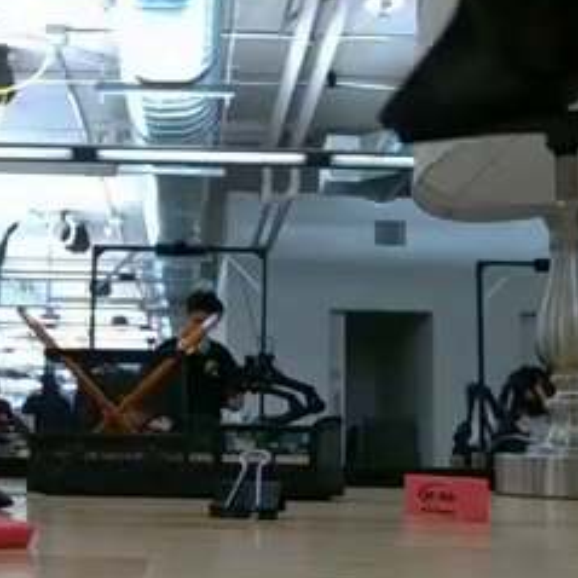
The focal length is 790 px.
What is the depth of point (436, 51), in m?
0.361
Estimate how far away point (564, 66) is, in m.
0.358
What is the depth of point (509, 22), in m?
0.297
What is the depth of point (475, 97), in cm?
34.9
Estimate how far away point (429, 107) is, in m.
0.362
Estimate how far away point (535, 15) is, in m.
0.309
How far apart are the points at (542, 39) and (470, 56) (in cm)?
3.4
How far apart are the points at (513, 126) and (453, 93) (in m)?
0.043
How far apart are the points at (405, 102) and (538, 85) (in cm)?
5.9
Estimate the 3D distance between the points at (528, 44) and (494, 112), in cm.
4.9
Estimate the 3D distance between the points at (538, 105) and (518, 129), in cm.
1.6
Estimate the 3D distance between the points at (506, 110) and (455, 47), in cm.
3.9
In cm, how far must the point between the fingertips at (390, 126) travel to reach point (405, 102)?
2.2
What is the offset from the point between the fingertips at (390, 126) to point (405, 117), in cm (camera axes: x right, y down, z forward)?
0.1, 0.2, -2.2
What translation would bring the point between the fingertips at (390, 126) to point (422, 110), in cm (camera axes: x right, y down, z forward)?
0.6, 0.2, -3.1
